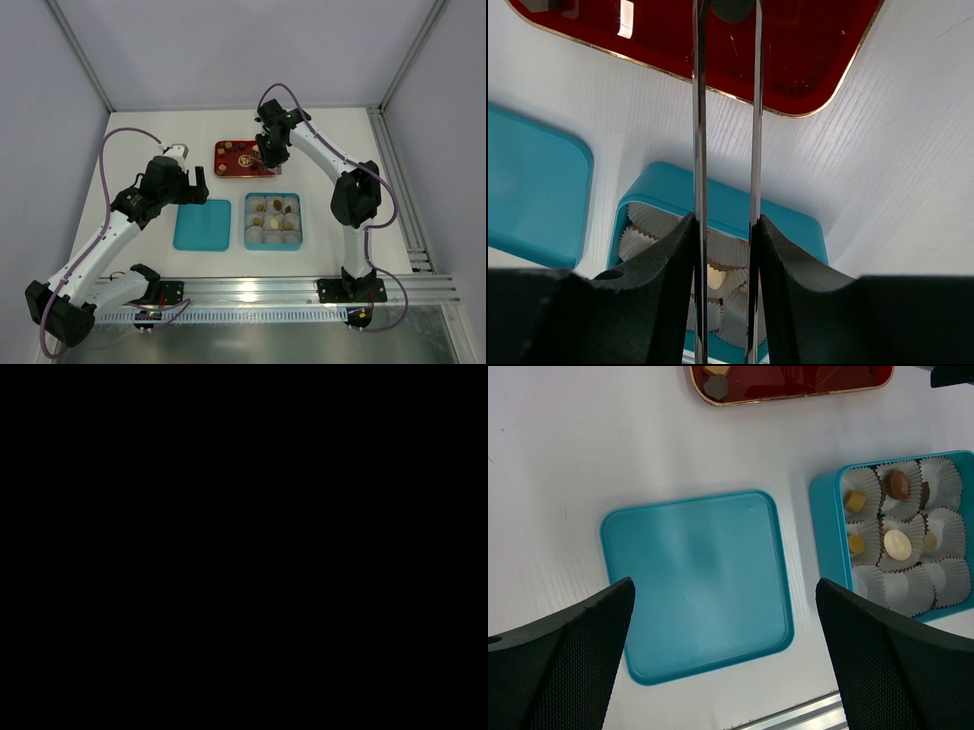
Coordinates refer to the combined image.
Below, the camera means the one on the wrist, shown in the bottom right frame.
(1) The teal lid at (697, 586): still ahead of the fingertips after they advance 4 centimeters in the direction they face?
a: Yes b: No
Solution: a: Yes
(2) The teal lid at (697, 586) sits on which side of the fingers, left or right?
a: left b: right
Solution: a: left
